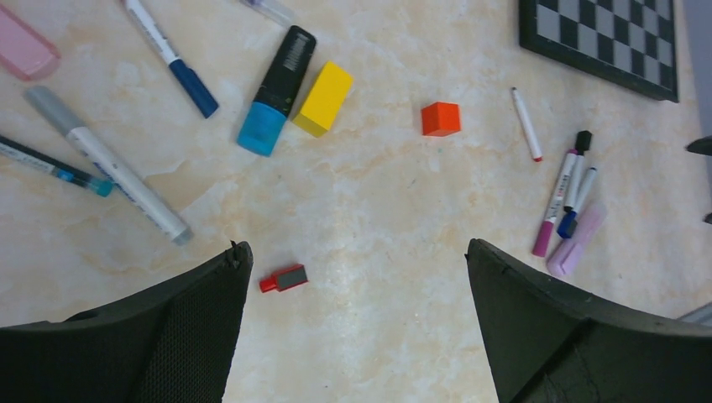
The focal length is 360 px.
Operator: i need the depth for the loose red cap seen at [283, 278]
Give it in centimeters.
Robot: 26.0 centimetres.
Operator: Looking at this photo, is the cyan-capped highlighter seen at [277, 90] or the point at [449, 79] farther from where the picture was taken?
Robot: The point at [449, 79].
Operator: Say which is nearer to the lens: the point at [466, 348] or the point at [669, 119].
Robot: The point at [466, 348].
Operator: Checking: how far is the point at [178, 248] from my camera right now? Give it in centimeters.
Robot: 24.3 centimetres.
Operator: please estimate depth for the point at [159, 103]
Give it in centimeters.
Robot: 24.4 centimetres.
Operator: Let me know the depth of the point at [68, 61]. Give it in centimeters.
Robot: 22.3 centimetres.
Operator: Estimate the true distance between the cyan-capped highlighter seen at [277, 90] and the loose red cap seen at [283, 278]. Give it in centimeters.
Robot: 13.7 centimetres.
